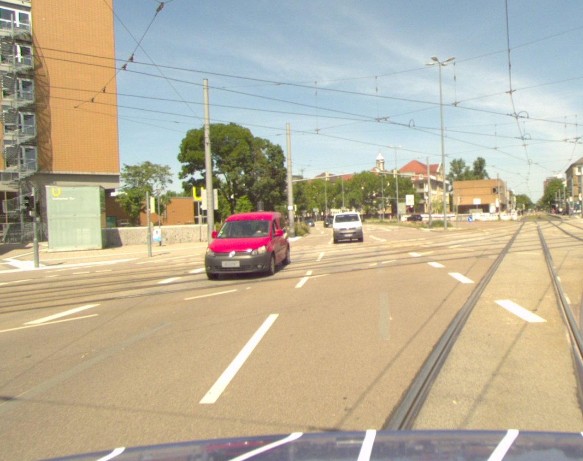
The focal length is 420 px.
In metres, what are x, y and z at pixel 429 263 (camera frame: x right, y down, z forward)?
(4.53, 1.06, 12.89)

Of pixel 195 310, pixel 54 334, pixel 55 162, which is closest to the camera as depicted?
pixel 54 334

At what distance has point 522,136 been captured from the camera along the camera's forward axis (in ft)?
64.2

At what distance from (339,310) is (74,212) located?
26560 mm

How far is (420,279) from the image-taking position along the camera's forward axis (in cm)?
977

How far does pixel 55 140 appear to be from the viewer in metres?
51.9

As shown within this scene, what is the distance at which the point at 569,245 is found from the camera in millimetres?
15384

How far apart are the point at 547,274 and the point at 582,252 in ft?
16.6

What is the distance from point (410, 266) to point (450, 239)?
11.1m

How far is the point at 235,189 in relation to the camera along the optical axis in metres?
78.5

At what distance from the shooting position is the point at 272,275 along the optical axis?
11.8m

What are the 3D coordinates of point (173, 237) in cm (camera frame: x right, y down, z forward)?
(-862, 51, 3537)

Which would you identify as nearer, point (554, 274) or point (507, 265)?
point (554, 274)

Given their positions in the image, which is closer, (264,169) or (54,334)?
(54,334)

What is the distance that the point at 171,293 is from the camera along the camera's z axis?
35.8 feet

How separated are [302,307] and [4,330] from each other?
4.87 meters

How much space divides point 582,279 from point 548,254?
491 cm

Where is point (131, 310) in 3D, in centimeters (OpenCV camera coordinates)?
(-288, 152, 878)

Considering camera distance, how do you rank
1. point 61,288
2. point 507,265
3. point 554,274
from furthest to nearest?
point 61,288 > point 507,265 > point 554,274

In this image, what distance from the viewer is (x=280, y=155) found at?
79.3 metres

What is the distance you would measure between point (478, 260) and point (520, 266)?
6.53ft

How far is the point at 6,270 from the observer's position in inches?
817
